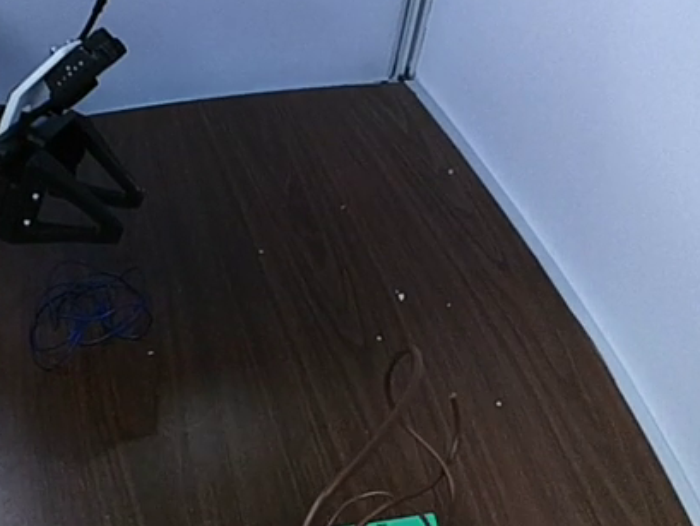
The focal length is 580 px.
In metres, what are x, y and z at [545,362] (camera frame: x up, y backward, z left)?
(-0.094, -0.531, -0.188)

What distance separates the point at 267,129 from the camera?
0.695 m

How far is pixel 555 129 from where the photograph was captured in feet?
1.975

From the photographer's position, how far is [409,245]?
604mm

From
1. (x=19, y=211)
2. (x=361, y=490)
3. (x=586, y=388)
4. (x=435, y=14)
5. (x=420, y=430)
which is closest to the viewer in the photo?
(x=19, y=211)

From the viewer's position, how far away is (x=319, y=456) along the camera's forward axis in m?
0.435

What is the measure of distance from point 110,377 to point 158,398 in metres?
0.046

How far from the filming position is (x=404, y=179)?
26.50 inches

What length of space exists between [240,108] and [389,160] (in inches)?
7.93

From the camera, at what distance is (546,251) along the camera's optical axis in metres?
0.638

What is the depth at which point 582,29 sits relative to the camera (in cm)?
53.1

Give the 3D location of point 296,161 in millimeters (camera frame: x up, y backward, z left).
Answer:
(117, -663, 61)

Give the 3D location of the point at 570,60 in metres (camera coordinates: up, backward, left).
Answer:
(0.210, -0.558, -0.236)

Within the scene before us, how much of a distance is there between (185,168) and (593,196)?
44.2cm

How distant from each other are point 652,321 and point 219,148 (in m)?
0.507

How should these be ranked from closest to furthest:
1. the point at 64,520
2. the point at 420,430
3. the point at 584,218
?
the point at 64,520, the point at 420,430, the point at 584,218

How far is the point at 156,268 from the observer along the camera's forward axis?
1.732ft

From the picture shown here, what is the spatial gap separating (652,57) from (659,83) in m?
0.024

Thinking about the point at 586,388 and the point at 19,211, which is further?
the point at 586,388

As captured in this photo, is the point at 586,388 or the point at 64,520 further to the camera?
the point at 586,388

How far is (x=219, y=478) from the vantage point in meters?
0.409

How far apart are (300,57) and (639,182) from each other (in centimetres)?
50.3

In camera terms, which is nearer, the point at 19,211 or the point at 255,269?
the point at 19,211
